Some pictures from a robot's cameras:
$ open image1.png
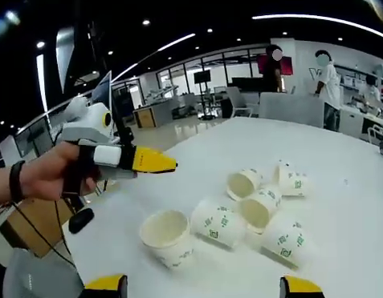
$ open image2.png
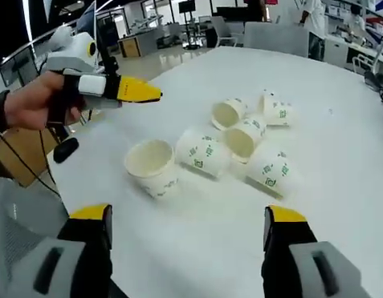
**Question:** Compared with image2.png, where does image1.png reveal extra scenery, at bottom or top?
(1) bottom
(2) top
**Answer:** 2

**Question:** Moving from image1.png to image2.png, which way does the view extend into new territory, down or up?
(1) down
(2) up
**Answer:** 1

